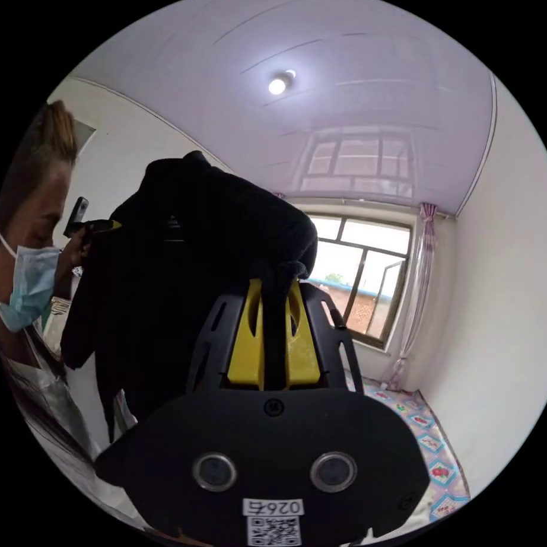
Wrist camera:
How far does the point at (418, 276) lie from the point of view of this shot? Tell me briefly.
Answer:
1.70 m, roughly.
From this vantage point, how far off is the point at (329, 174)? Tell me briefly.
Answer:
Roughly 2.19 m from the viewpoint.
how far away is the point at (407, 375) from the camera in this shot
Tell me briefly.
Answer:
Estimated at 1.55 m.
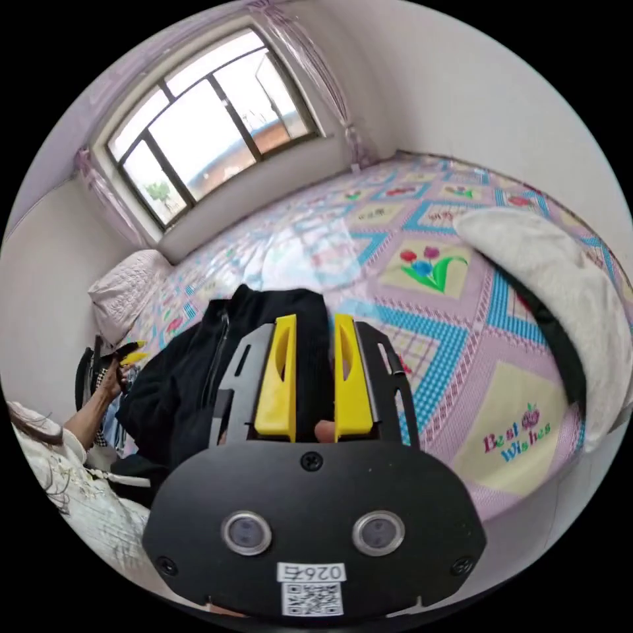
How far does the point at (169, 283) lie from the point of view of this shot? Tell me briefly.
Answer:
1.44 m, roughly.
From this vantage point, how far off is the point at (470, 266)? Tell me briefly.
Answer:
Roughly 0.32 m from the viewpoint.
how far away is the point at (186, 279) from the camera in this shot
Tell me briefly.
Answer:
Estimated at 1.20 m.
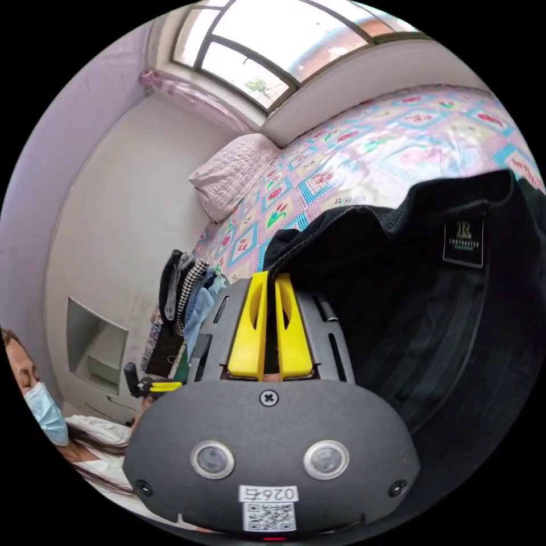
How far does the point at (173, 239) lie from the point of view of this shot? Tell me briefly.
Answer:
1.95 m, roughly.
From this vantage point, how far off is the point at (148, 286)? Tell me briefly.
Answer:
Roughly 1.98 m from the viewpoint.
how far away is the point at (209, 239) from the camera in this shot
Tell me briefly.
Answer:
Estimated at 1.87 m.
